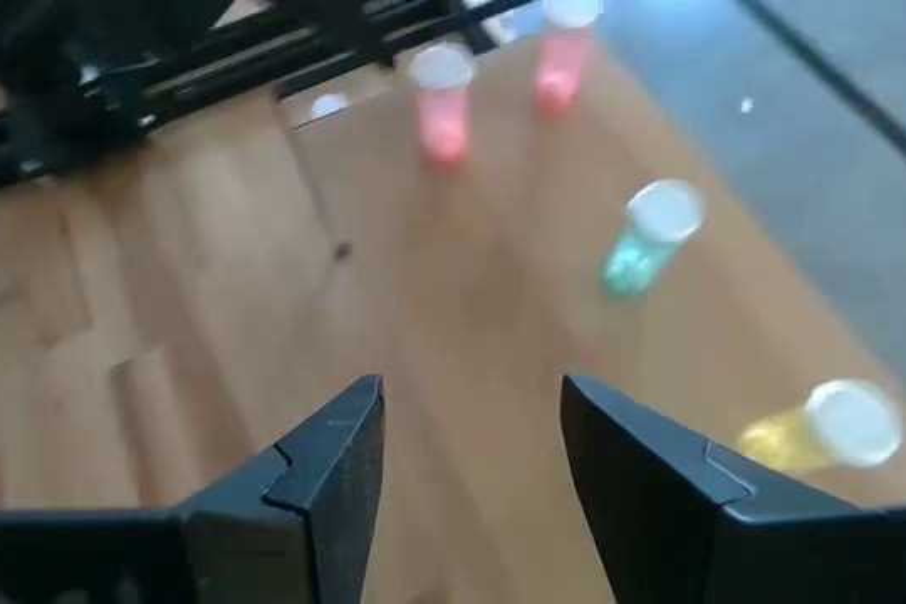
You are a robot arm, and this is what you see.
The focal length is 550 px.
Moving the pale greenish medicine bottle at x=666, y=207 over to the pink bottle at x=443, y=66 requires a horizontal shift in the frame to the left.
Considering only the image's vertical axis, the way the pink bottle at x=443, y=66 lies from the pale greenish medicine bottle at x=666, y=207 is up.
